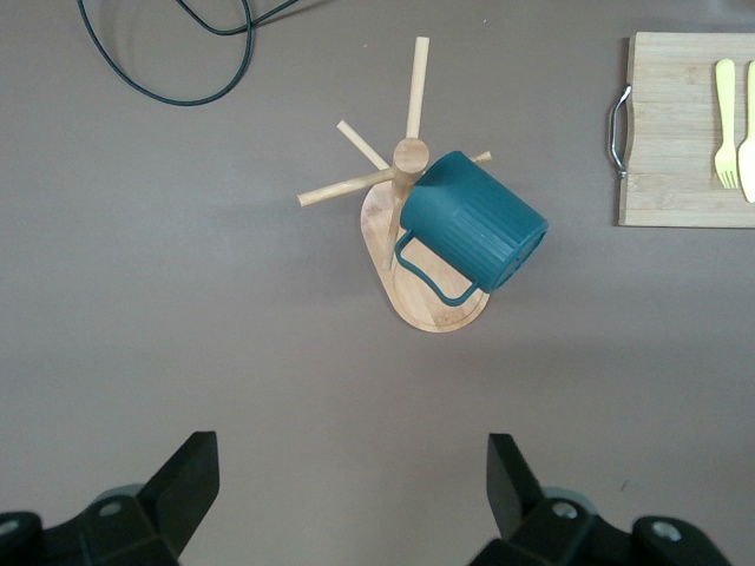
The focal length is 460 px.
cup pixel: column 478, row 231
